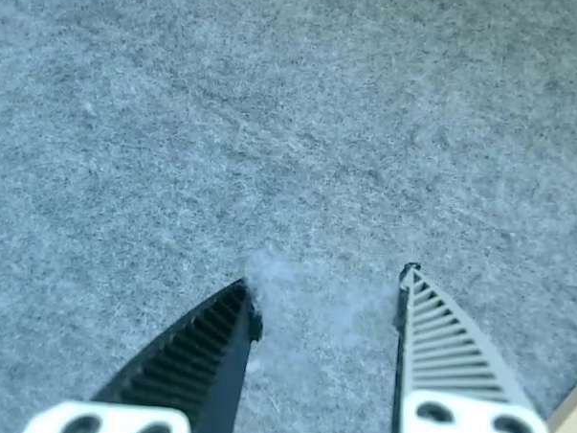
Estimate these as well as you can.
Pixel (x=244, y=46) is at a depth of 19.8 cm.
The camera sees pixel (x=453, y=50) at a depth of 20.6 cm.
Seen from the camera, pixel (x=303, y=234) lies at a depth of 18.0 cm.
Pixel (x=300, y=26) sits 20.2 cm from the camera.
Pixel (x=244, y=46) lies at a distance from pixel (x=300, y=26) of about 2.8 cm.
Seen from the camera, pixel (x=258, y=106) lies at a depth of 19.2 cm.
